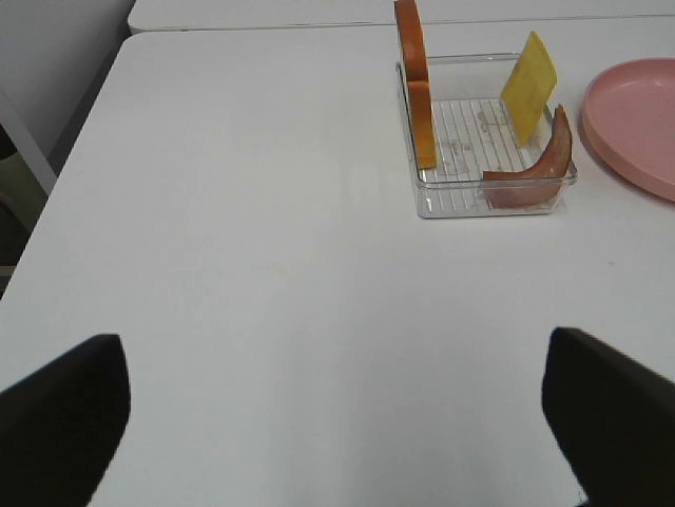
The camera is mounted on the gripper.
In terms of depth, which comes first from the camera: pixel (368,470) or pixel (24,267)?
Answer:
pixel (368,470)
What's the camera depth reading for pixel (645,83)? Say it as you would aloud.
Answer:
fifty-eight centimetres
Estimate how far from the lens pixel (386,452) is. Say it as you would aloud.
Answer:
thirty-four centimetres
How far away does pixel (176,141) sit from the point where this was shot? Say it as you would aloud.
Answer:
fifty-five centimetres
Is pixel (205,353) less than 20 centimetres away from where the picture was taken?
Answer:
nope
what is distance of pixel (484,295) to the camera
Say it as you would aloud.
Answer:
forty-two centimetres
